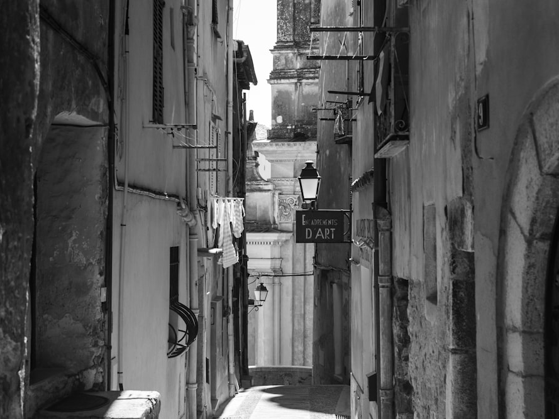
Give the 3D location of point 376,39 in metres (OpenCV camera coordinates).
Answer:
(1.08, -1.90, 8.29)

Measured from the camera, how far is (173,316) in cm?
900

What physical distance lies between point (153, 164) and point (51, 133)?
2.19m

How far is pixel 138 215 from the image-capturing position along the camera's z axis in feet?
22.1

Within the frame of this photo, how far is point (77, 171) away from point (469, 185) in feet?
8.90

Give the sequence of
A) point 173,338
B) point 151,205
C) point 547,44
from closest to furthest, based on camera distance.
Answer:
point 547,44 < point 151,205 < point 173,338

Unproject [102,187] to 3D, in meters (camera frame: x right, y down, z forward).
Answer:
(-1.28, -0.16, 5.38)

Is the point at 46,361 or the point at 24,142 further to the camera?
the point at 46,361

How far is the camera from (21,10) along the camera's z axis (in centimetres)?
240

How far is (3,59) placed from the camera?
2.30m

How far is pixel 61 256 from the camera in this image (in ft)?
17.3

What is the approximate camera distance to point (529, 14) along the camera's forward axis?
11.8ft

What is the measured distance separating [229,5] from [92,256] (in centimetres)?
1280

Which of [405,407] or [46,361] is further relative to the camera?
[405,407]

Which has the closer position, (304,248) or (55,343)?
(55,343)

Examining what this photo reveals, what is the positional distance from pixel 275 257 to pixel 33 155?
2254cm

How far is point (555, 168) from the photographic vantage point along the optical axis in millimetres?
3389

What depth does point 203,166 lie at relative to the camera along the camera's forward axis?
469 inches

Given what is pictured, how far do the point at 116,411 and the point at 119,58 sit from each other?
2881mm

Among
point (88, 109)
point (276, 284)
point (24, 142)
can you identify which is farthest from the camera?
point (276, 284)

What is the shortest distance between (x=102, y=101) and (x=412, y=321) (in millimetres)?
3531

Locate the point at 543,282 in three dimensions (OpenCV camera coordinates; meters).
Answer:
(1.33, 0.37, 3.74)

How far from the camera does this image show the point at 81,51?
15.8ft
